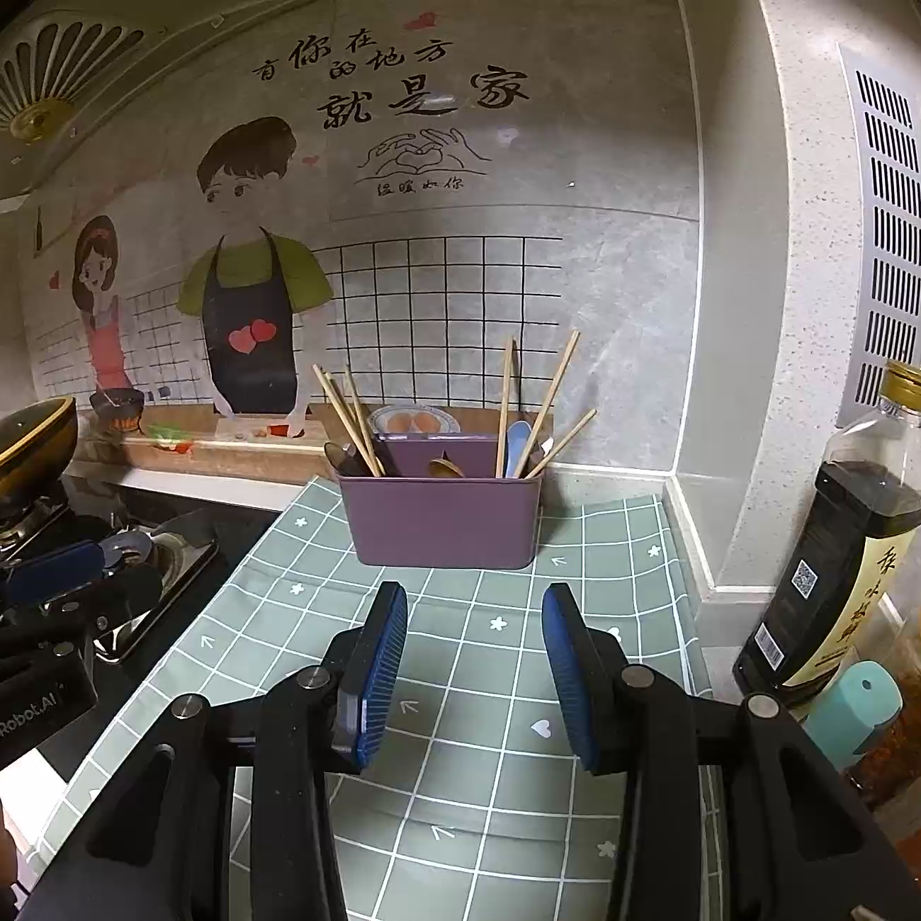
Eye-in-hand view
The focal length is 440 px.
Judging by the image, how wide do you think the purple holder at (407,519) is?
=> 180mm
